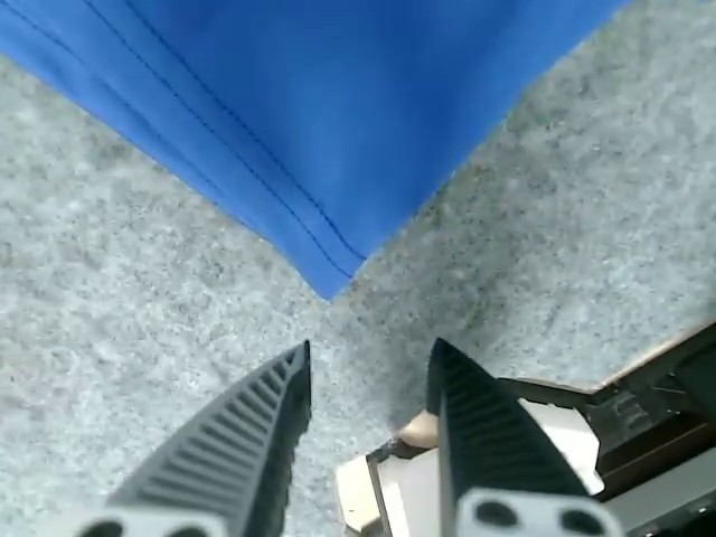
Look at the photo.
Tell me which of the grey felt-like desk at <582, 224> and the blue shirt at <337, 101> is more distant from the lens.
The grey felt-like desk.
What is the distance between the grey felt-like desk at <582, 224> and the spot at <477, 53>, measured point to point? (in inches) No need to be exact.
About 3 inches.
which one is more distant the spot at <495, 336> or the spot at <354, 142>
The spot at <495, 336>.
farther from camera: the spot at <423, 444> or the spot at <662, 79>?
The spot at <423, 444>.
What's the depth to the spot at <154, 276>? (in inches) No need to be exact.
About 6 inches.
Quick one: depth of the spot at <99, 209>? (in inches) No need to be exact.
About 5 inches.
